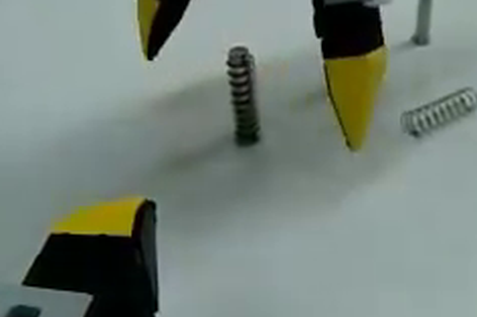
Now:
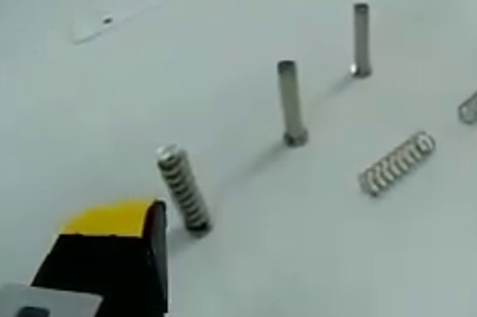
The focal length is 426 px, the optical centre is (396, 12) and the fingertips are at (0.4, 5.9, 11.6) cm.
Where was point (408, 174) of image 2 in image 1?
[450, 123]
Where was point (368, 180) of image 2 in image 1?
[413, 121]
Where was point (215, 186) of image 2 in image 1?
[269, 108]
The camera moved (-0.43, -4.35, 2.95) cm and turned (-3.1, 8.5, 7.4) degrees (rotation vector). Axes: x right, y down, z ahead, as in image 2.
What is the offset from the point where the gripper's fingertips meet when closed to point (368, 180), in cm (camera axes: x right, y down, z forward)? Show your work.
Same point in image 1: (413, 121)
Lens distortion: too large to triangulate
Estimated depth ≈ 22.6 cm
Right of the camera ≈ -1.5 cm
Down from the camera ≈ 9.4 cm
Offset = (right, down, depth) - fingertips = (-1.5, 9.4, 22.6) - (0.4, 5.9, 11.6) = (-1.9, 3.5, 11.0) cm
Between the fingers? no
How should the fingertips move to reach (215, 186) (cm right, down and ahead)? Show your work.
Same point in image 1: (269, 108)
Lens distortion: too large to triangulate
Estimated depth ≈ 22.0 cm
Right of the camera ≈ -10.7 cm
Down from the camera ≈ 10.3 cm
Offset = (right, down, depth) - fingertips = (-10.7, 10.3, 22.0) - (0.4, 5.9, 11.6) = (-11.1, 4.4, 10.4) cm
Between the fingers? no
